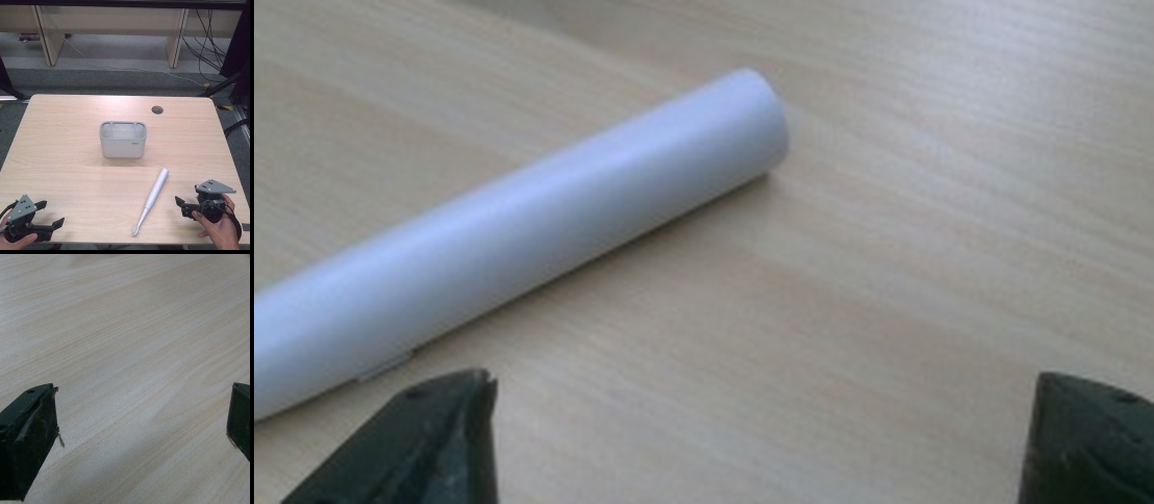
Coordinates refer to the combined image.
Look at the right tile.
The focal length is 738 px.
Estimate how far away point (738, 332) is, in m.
0.168
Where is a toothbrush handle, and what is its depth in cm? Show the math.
Pixel: (464, 268)
Endpoints: (433, 210), (483, 310)
Size in pixels = sqrt((483 - 433)^2 + (310 - 210)^2) = 112 px
Physical size: about 2.4 cm
Depth = focal length * physical size / size in pixels = 738 * 2.4 / 112 = 15.8 cm
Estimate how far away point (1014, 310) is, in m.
0.170
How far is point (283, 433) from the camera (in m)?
0.156
